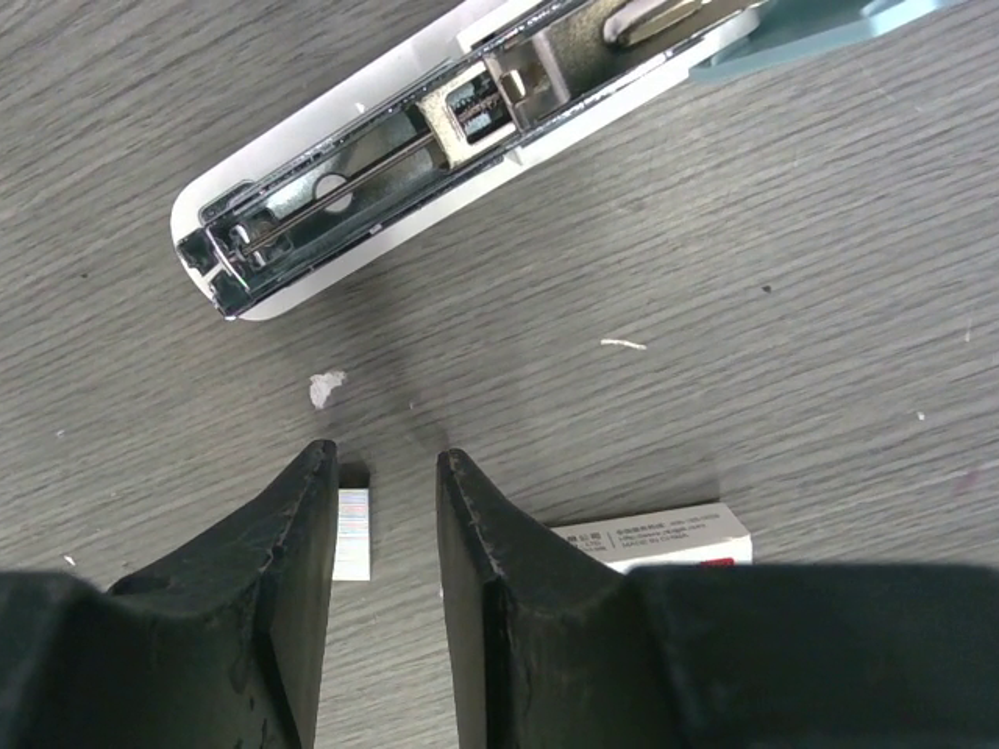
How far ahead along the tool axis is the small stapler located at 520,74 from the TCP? About 1.4 cm
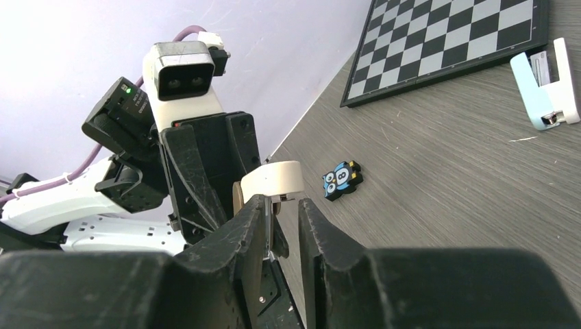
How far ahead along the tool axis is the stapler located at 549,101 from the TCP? About 16.4 cm
